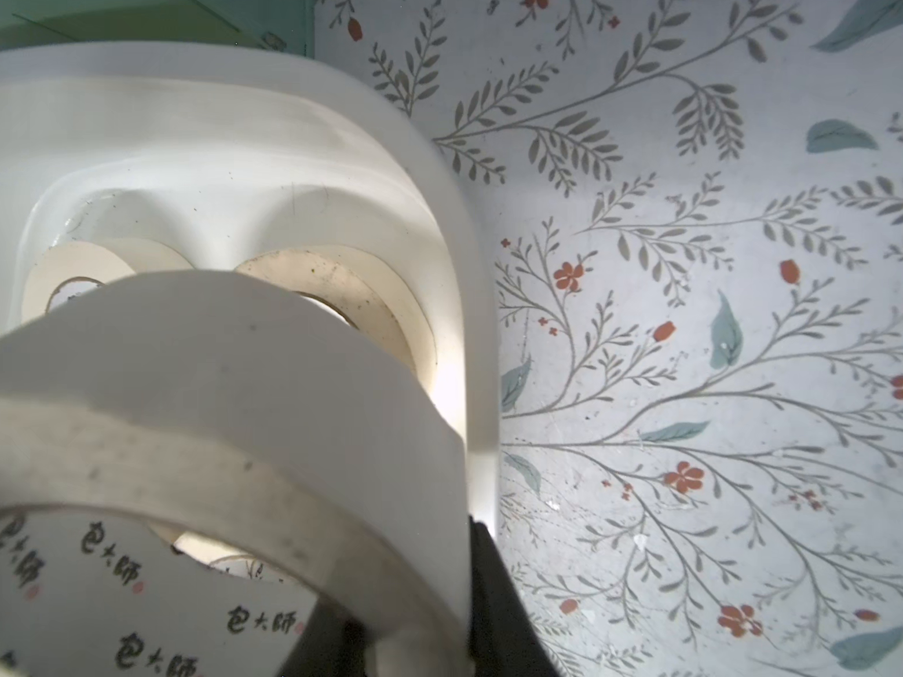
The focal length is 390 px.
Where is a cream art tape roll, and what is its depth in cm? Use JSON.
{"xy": [80, 265], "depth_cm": 21.3}
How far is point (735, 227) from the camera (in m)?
0.162
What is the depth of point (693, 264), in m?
0.168
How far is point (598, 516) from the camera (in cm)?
20.1
